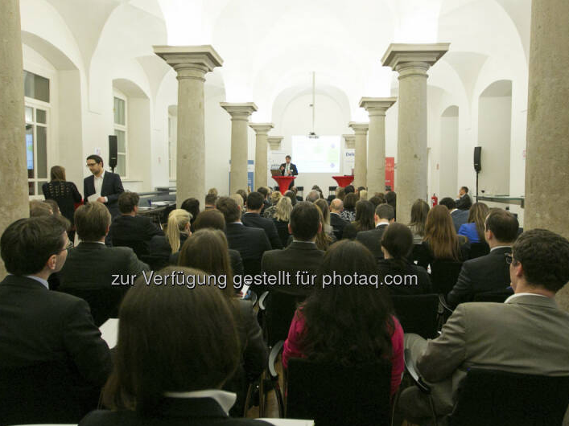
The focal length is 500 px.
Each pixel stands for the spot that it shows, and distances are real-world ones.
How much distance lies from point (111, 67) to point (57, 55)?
5.82ft

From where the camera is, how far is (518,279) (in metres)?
2.02

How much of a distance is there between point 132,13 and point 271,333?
350 inches

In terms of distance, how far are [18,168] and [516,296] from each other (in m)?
2.41

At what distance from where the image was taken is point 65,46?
9.68 metres

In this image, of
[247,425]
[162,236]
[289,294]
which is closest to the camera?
[247,425]

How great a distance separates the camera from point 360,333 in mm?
2003

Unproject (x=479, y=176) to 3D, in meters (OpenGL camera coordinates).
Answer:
(5.22, 0.98, -13.62)

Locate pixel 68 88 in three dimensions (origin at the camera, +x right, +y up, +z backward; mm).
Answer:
(-4439, 2576, -10251)

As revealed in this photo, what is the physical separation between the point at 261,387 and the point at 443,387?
1.01 m

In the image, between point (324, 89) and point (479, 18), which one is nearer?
point (479, 18)

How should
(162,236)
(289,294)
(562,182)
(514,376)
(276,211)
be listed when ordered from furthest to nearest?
(276,211) > (162,236) > (289,294) > (562,182) > (514,376)

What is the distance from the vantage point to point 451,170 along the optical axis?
17.6 m

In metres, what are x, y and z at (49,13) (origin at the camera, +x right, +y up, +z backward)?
(-4.30, 3.66, -9.11)

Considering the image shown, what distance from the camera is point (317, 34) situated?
13.1 meters

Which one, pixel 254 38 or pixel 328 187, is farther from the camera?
pixel 328 187

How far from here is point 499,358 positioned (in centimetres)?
185

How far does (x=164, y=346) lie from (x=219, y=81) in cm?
1647

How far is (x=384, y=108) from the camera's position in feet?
39.6

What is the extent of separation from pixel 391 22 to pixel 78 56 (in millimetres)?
6457

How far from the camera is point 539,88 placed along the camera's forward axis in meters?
2.60

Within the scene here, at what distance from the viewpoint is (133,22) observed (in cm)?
1038

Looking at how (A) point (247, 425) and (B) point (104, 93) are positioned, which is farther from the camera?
(B) point (104, 93)
